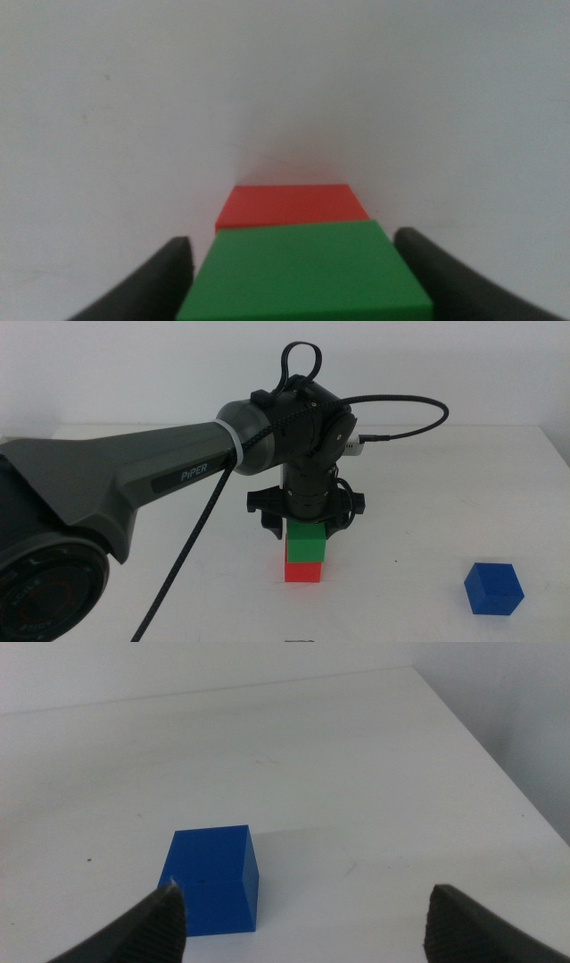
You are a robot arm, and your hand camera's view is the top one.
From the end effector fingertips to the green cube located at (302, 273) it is 2.8 cm.
